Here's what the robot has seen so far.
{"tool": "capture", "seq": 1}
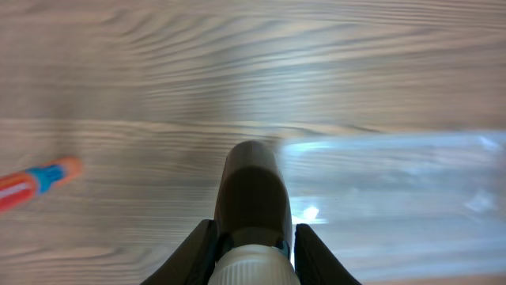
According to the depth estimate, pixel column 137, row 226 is 319 millimeters from the camera.
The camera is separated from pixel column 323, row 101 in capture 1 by 309 millimeters.
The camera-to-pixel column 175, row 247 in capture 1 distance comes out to 327 millimeters.
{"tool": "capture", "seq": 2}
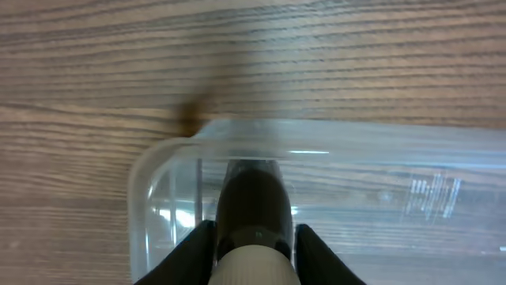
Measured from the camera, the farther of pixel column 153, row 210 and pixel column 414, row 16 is pixel column 153, row 210.
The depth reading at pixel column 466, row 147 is 200 millimeters.
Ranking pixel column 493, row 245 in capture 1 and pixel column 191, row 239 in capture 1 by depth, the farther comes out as pixel column 493, row 245 in capture 1.
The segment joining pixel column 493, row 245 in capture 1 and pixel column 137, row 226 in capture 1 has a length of 486 millimeters.
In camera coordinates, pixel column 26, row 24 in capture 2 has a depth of 164 millimeters.
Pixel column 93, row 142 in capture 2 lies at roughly 187 millimeters from the camera.
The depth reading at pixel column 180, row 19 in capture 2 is 167 millimeters.
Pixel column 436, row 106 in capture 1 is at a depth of 320 millimeters.
